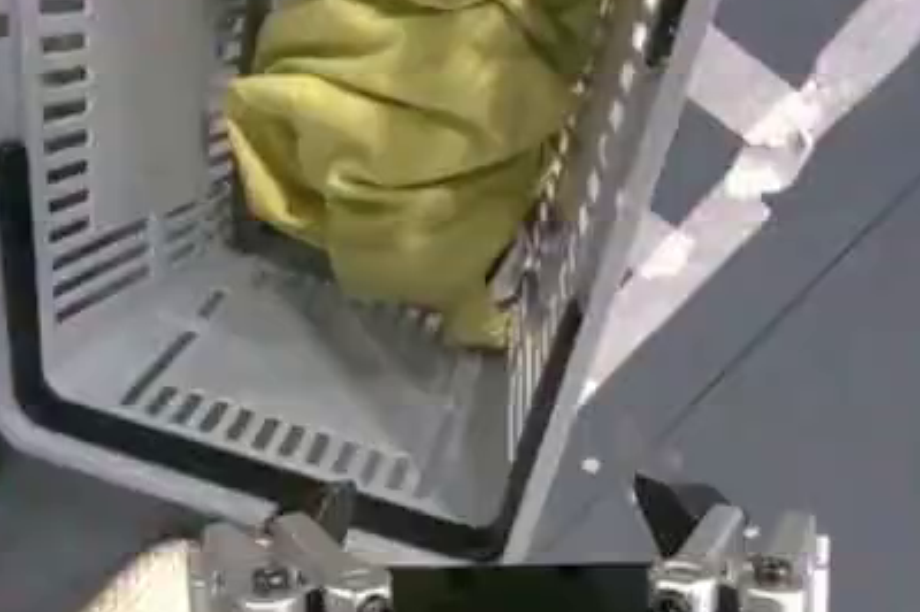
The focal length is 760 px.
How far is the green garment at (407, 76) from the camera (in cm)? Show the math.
Real span ≈ 18.2 cm
Opposite edges: (261, 32), (567, 124)
Span in pixels = √((567 - 261)² + (124 - 32)²) = 320 px
Depth = focal length · real span / span in pixels = 760 · 18.2 / 320 = 43.2 cm
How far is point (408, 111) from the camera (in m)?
0.415
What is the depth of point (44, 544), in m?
0.775
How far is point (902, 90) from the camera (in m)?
0.472
